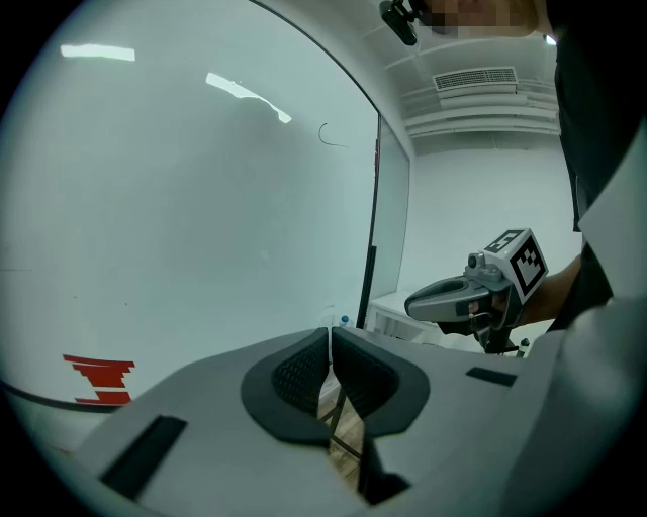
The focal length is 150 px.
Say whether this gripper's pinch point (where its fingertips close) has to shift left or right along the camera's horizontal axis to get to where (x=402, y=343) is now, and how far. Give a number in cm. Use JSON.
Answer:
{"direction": "right", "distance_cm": 3.6}

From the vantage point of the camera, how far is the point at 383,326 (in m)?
1.53

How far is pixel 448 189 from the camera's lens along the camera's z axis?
5.014ft

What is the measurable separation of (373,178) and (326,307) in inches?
17.40

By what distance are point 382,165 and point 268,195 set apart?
1.22 m

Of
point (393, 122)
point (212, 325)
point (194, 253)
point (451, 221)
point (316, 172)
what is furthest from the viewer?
point (451, 221)

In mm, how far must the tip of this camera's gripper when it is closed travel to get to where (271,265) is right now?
183

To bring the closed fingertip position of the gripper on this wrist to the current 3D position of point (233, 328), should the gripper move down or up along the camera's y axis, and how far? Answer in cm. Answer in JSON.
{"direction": "down", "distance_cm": 6.6}

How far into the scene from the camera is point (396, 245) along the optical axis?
149.2 centimetres

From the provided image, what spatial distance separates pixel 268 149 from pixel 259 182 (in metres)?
0.06

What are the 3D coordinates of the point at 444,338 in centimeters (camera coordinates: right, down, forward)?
(145.5, 101.8, 145.9)

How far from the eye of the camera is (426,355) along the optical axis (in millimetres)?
60

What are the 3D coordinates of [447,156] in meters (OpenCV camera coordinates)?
(1.638, -1.350, 1.509)

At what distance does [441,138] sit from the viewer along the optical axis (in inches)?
60.59

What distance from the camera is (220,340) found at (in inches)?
7.84

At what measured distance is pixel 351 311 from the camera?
472 mm

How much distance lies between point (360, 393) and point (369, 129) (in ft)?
2.15

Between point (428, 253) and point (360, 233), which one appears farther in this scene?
point (428, 253)

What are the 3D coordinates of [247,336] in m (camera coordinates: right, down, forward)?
(-0.137, 0.142, 0.233)

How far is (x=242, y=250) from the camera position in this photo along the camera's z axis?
216mm

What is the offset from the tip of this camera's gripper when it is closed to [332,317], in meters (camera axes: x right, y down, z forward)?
(0.010, 0.116, 0.291)

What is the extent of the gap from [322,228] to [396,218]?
4.387 ft

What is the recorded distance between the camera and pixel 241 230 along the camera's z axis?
0.695ft

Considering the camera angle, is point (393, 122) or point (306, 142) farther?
point (393, 122)

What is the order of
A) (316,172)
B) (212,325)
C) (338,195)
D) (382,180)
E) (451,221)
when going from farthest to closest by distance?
(451,221), (382,180), (338,195), (316,172), (212,325)

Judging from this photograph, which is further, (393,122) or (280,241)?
(393,122)

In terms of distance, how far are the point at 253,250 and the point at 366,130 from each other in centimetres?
52.2
